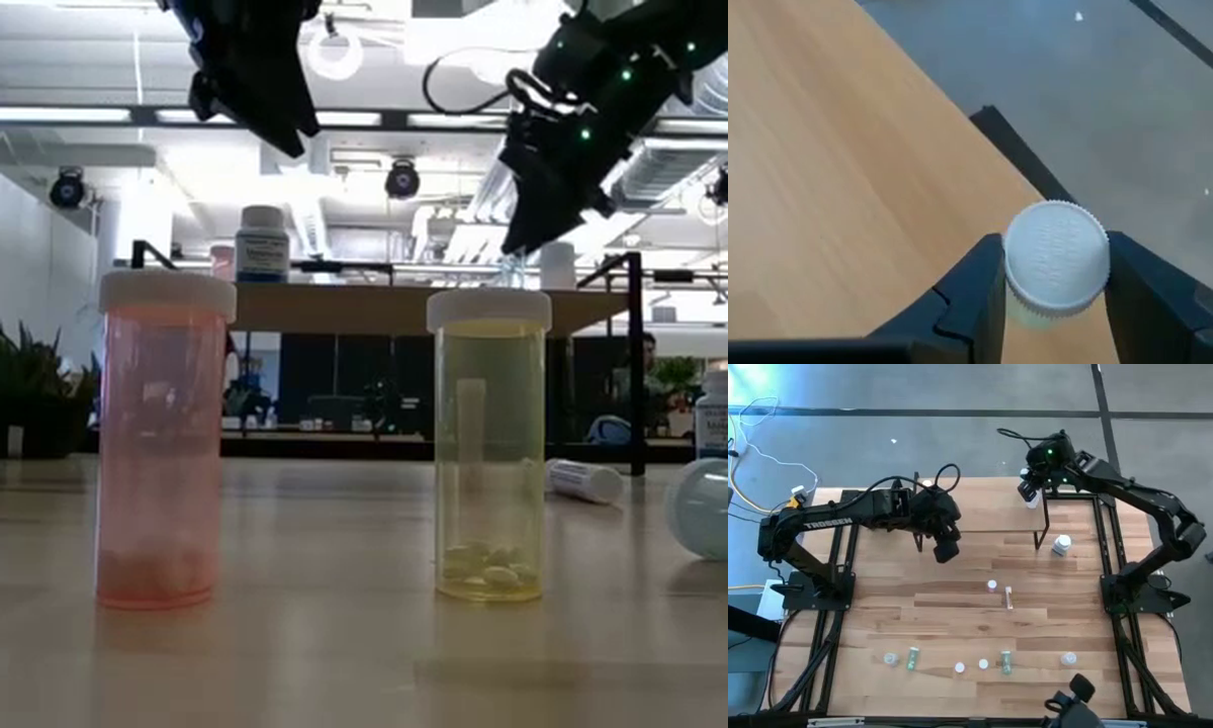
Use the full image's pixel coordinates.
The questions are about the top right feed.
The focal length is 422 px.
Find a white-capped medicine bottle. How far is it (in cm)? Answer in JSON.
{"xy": [1054, 256], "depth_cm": 10.2}
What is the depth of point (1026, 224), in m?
0.10
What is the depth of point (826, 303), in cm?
16.5
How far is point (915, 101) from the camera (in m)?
0.21
